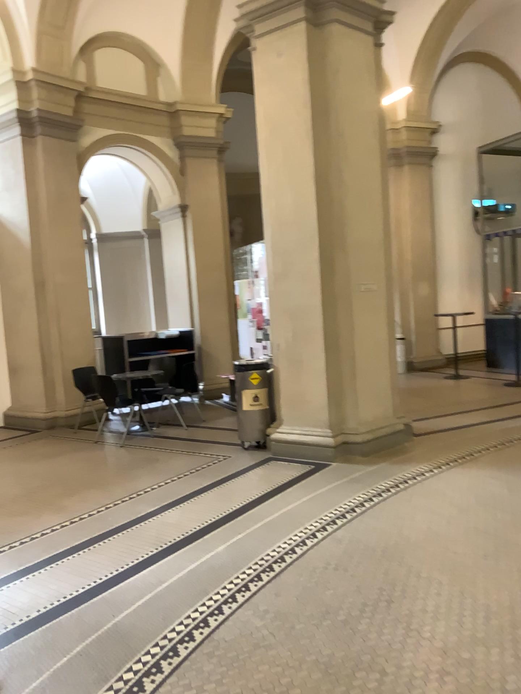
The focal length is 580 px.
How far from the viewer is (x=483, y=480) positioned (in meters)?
4.47

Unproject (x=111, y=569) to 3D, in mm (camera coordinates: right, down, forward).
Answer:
(-873, 1305, 3381)

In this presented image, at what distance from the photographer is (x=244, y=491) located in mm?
4645

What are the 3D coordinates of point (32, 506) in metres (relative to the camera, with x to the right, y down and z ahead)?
(-1.80, 1.27, 4.57)

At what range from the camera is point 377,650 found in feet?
8.02

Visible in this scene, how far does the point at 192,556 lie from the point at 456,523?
1670 mm

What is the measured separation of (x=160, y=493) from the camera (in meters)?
4.70

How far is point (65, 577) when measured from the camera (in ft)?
10.9

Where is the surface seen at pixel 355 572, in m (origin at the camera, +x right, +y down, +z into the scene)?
(0.51, 1.23, 3.14)

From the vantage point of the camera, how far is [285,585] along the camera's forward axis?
3043 millimetres

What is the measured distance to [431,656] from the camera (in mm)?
2383

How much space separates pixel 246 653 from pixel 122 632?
63 cm

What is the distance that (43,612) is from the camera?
293cm

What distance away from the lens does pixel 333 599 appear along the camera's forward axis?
288 centimetres
